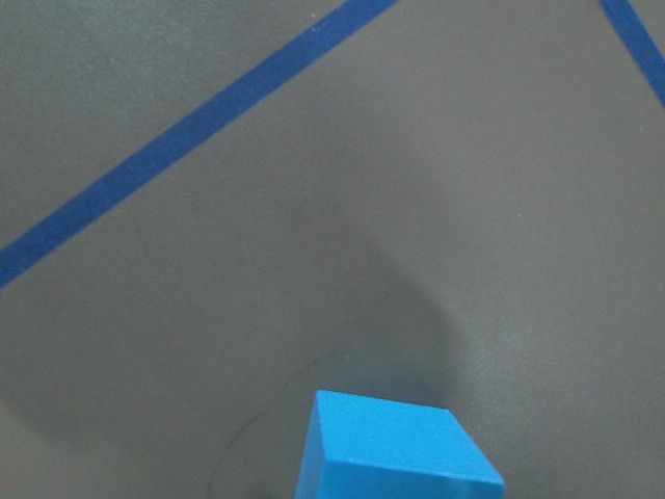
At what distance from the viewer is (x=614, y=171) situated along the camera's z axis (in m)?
0.179

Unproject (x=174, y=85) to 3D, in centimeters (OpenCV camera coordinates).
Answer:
(-5.4, -5.5, 16.2)

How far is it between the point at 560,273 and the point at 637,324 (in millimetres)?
38

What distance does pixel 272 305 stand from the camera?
0.561 feet

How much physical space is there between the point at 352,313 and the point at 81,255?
96mm

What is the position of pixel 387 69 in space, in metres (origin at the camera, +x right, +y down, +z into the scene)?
(0.019, -0.063, 0.168)

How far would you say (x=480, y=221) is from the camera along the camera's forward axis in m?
0.176

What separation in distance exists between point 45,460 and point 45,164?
0.103 metres

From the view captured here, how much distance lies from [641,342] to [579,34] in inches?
4.67

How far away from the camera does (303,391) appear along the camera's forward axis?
0.571ft

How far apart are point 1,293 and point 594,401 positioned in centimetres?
21.9

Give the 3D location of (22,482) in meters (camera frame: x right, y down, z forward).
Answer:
(-0.109, 0.083, 0.167)

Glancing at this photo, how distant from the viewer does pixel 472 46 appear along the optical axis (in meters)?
0.171

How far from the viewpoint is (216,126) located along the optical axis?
0.540 feet

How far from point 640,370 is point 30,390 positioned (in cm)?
22.5

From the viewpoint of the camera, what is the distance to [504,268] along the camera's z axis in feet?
0.583

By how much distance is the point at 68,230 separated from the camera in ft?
0.534

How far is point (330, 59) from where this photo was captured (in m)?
0.167
